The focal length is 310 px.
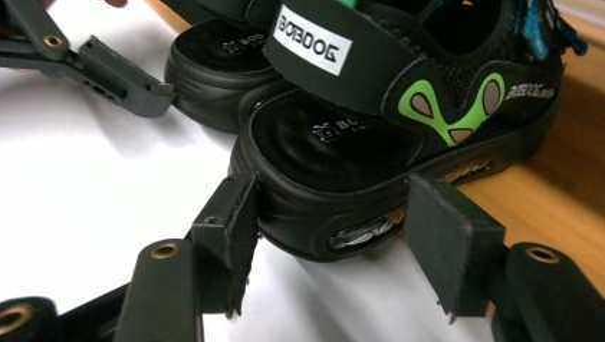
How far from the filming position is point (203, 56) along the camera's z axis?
0.15 metres

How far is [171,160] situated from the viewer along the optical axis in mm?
176

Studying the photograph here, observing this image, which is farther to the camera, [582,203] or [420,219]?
[582,203]

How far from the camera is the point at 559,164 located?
157mm

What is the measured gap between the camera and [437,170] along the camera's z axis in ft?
0.41

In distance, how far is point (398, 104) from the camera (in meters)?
0.10

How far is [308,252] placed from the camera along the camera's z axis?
0.12 meters

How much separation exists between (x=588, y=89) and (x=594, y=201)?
0.09 metres

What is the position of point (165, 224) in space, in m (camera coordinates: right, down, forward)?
(-0.067, 0.026, 0.152)

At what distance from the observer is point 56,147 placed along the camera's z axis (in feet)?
0.62

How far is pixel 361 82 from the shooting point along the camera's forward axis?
95mm

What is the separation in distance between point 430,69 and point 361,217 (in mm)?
54

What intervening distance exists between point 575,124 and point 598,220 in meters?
0.06

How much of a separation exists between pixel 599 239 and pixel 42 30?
0.817ft

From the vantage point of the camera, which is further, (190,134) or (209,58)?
(190,134)

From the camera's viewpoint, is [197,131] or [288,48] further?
[197,131]

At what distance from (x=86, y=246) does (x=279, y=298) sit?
97 millimetres

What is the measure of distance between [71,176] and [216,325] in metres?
0.12

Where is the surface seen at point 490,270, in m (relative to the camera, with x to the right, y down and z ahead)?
(0.040, 0.022, 0.067)

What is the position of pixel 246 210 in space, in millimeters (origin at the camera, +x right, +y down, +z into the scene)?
(-15, 10, 81)

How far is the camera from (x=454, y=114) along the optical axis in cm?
11.2

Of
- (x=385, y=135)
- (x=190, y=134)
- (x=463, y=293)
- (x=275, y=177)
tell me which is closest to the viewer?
(x=463, y=293)

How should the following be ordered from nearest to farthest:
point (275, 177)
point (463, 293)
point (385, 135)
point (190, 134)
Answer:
point (463, 293), point (275, 177), point (385, 135), point (190, 134)
